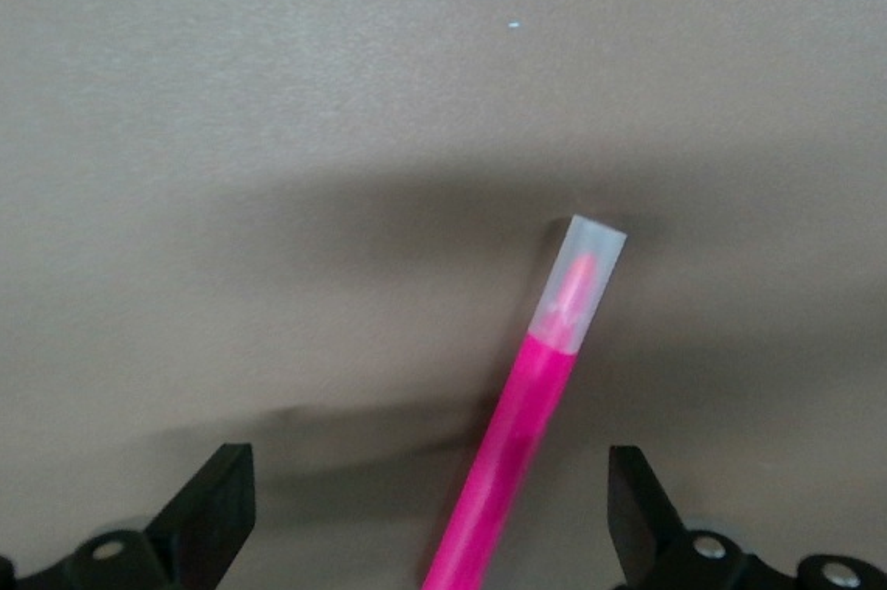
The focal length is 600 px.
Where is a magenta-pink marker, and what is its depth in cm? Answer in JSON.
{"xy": [521, 451], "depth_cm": 16.1}
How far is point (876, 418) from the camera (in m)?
0.183
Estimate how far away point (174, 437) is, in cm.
16.9
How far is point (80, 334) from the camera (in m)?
0.162
